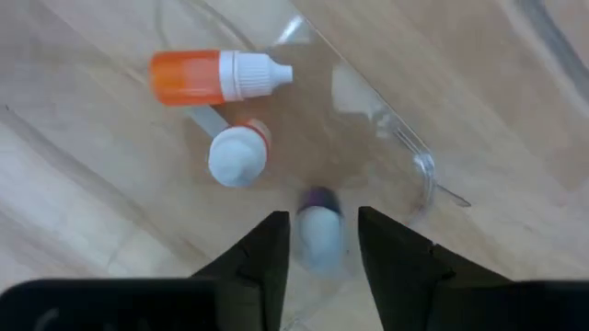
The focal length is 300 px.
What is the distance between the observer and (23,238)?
145 millimetres

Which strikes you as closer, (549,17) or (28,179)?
(549,17)

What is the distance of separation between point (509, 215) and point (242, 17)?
0.145 metres

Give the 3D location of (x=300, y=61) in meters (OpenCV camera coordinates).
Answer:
(0.002, -0.043, 0.119)

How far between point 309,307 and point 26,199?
0.147 meters

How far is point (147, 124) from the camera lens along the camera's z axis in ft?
0.419

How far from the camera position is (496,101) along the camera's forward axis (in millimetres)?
121

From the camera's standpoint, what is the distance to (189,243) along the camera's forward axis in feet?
0.470

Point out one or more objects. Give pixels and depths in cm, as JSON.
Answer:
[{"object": "small purple-capped bottle", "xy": [319, 225], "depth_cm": 11.6}]

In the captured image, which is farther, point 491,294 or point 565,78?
point 565,78

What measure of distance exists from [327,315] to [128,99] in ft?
0.459

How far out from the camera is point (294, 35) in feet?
0.382

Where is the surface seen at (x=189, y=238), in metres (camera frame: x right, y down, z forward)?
(-0.052, 0.034, 0.142)

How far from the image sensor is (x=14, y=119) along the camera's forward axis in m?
0.129

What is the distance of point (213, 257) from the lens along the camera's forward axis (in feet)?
0.476

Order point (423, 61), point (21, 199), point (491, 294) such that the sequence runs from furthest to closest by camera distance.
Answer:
point (21, 199)
point (423, 61)
point (491, 294)

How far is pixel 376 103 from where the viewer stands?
0.123m

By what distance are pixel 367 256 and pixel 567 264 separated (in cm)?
11.8
